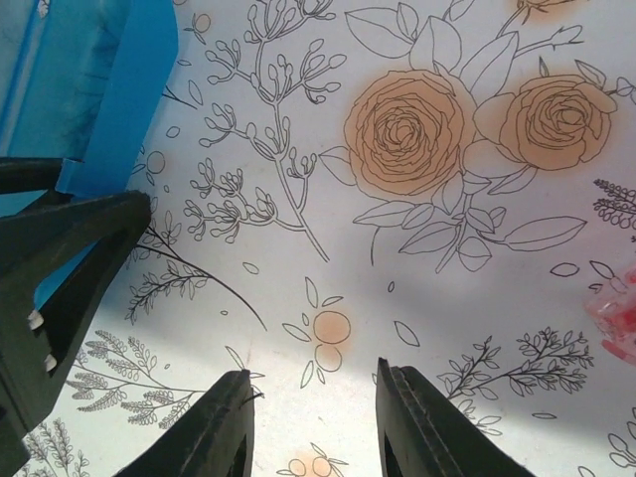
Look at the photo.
How far does the spot at (281, 261) lie from the point of view of this shot? A rough figure will do. Don't use digits.
one hundred forty-six millimetres

Is it the case that the spot at (375, 227) lies farther from the camera than the spot at (203, 207)? Answer yes or no.
no

Looking at this photo, what's the depth of the spot at (552, 138)? A rough figure will do. Don't use digits.
one hundred seventeen millimetres

Which object has the greater depth, the spot at (318, 304) or the spot at (560, 92)?
the spot at (318, 304)

Say whether the spot at (274, 312) is located less than 90 millimetres from the camera that shot this. Answer yes or no.
no

Can you measure the spot at (203, 207) to the spot at (274, 312)? A rough figure will do. Don't use digits.
forty-eight millimetres

